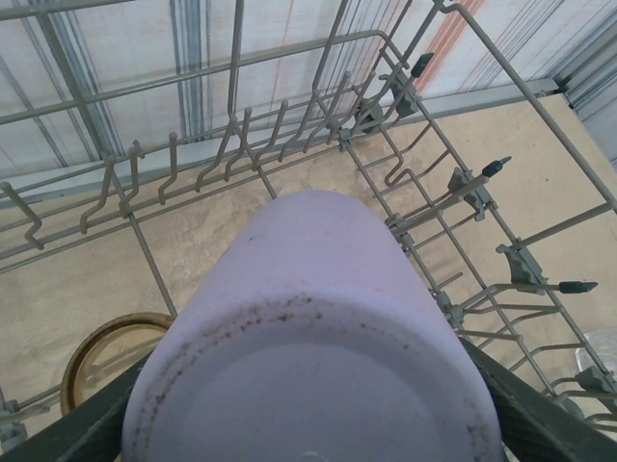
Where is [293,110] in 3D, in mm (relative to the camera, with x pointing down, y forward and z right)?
(-117, 370, -11)

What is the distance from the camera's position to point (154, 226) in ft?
1.055

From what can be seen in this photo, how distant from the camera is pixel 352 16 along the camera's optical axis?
1.032ft

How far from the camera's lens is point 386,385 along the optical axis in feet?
0.189

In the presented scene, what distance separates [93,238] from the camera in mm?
303

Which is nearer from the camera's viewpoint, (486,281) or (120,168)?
(120,168)

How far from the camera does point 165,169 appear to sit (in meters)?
0.338

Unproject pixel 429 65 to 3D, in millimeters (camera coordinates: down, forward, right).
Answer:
(-187, 428, 143)

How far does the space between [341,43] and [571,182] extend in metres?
0.343

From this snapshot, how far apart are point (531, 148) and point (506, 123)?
4.4 cm

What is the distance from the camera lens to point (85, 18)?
9.23 inches

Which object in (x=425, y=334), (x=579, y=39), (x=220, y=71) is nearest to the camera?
(x=425, y=334)

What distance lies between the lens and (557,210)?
0.439 m

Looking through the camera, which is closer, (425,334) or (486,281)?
(425,334)

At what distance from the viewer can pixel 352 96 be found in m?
0.382

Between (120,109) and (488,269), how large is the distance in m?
0.377

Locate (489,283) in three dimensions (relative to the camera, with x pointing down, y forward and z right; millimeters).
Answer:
(56, 378, 187)

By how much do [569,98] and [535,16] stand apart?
217 mm

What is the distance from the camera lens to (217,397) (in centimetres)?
6.0

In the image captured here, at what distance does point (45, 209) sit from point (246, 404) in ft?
1.038

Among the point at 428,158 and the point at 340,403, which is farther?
the point at 428,158

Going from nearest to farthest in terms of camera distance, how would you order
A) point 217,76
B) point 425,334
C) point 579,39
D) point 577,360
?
1. point 425,334
2. point 217,76
3. point 577,360
4. point 579,39

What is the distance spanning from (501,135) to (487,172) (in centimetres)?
22.5
